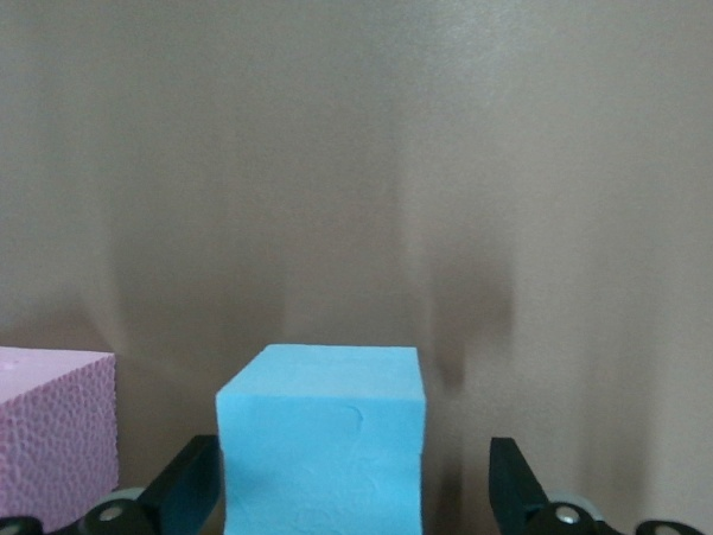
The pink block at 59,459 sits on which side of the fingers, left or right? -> left
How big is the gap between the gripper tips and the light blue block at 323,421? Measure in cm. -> 4.5 centimeters
